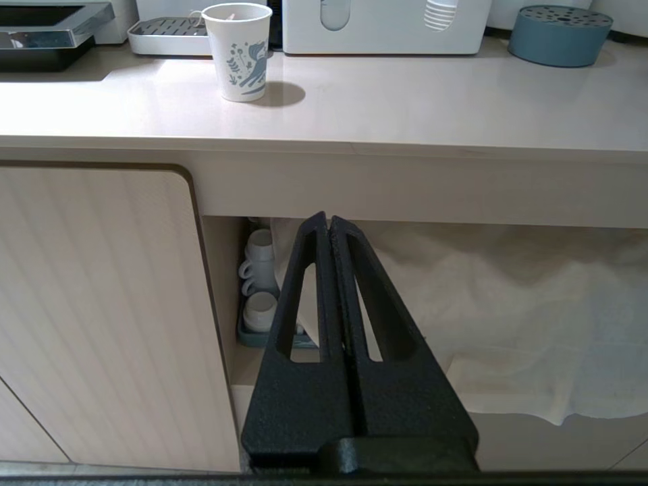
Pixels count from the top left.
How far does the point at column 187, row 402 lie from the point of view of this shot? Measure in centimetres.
77.1 cm.

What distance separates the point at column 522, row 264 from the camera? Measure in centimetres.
74.6 cm.

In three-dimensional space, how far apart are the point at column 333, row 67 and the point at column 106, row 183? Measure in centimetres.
32.9 cm.

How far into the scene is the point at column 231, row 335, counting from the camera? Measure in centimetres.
77.0 cm.

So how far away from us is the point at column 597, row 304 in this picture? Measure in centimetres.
75.1 cm.

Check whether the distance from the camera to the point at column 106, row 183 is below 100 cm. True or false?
True.

